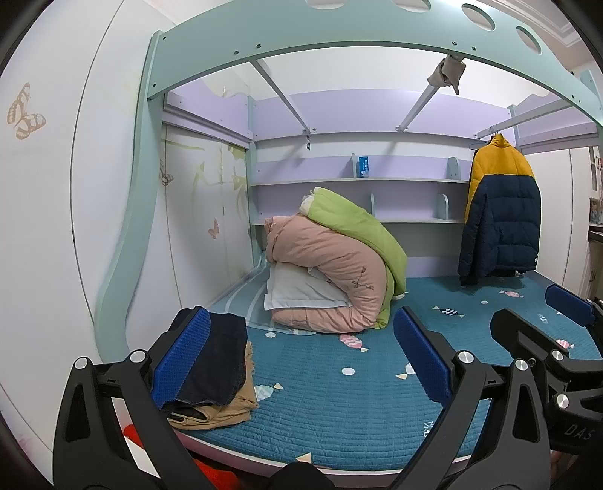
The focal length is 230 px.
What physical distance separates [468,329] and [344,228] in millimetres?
707

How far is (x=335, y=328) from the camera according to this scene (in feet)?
2.835

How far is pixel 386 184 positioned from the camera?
4.145 ft

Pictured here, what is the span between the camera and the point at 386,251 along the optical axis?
953 millimetres

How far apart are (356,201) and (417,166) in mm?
448

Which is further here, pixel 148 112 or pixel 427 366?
pixel 148 112

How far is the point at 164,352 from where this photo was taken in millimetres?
73

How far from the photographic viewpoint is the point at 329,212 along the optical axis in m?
0.978

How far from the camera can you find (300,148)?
1387mm

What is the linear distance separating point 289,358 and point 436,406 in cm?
52.2

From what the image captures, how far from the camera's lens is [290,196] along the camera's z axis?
4.613 feet

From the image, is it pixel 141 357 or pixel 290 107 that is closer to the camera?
pixel 141 357

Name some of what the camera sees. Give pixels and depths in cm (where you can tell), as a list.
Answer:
- white wardrobe [45,225]
- teal quilted mattress [339,406]: 51.9 cm

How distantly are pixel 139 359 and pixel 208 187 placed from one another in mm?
1059

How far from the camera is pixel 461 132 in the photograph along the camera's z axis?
1.076 m

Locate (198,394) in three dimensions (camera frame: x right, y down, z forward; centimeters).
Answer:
(-23.8, 35.1, 41.2)

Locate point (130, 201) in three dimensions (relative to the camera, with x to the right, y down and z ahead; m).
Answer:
(-0.517, -0.125, 0.550)

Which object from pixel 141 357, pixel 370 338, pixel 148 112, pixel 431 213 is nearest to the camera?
pixel 141 357
